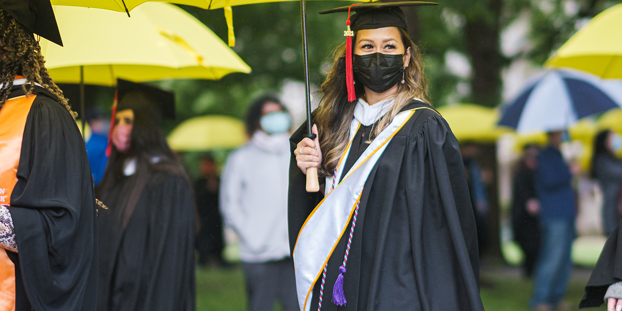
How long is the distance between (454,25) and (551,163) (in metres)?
4.21

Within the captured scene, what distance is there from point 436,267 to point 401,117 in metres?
0.68

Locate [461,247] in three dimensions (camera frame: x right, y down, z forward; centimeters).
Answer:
(63, 38, 324)

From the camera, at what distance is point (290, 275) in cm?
688

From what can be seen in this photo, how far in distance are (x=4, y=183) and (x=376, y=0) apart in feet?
8.87

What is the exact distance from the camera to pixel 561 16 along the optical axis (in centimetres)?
1243

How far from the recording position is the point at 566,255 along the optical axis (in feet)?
32.9

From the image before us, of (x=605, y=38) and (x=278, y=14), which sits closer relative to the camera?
(x=605, y=38)

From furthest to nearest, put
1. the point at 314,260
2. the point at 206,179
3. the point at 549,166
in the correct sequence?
1. the point at 206,179
2. the point at 549,166
3. the point at 314,260

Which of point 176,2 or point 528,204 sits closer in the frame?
point 176,2

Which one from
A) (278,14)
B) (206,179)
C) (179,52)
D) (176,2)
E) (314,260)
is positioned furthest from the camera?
(206,179)

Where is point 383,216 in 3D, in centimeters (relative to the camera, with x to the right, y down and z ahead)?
(31, 26, 333)

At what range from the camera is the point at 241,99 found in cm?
1801

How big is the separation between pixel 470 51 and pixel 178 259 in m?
9.14

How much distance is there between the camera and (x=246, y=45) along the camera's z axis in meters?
13.4

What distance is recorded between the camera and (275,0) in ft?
14.9

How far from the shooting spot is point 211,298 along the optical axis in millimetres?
12420

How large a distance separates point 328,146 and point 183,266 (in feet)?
6.29

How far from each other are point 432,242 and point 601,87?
7.95 meters

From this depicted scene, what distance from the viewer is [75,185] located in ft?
9.76

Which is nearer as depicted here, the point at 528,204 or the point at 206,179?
the point at 528,204

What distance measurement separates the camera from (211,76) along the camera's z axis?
19.1 feet

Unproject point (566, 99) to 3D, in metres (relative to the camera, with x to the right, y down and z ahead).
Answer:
(3.44, -0.75, 10.38)
